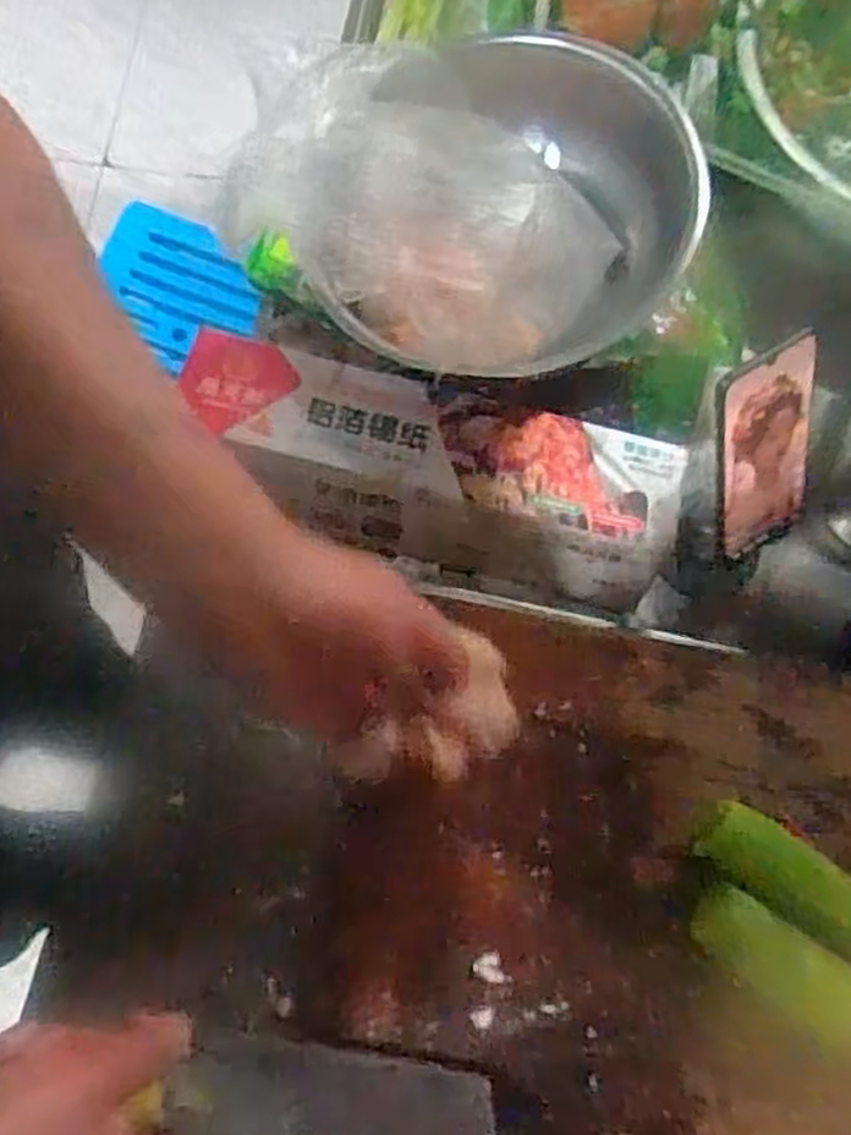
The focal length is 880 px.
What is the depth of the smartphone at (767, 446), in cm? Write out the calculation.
Edges: (811, 333), (728, 560)
Physical span across the line of sight: about 14.7 cm
Span in pixels = sqrt((811 - 728)^2 + (560 - 333)^2) = 242 px
Depth = focal length * physical span / span in pixels = 880 * 14.7 / 242 = 53.5 cm
